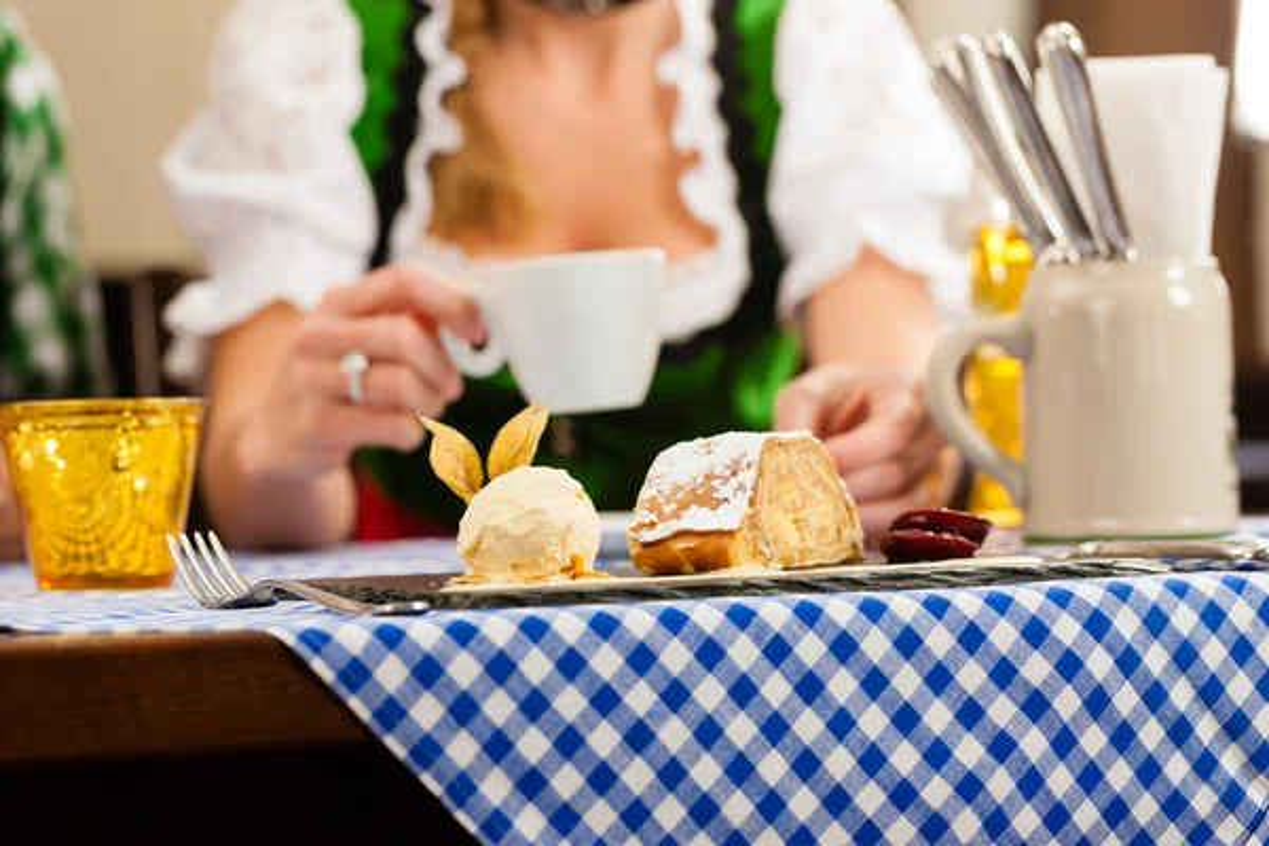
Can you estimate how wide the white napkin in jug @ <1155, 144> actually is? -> 6.7 cm
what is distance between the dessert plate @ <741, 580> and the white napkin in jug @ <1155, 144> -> 34.5 cm
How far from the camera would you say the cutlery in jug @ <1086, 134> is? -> 108.1 cm
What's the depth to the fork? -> 90.4 cm
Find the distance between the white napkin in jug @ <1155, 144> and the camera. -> 112.3 cm
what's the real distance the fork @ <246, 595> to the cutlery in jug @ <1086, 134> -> 39.1 cm
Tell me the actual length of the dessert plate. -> 26.8 cm
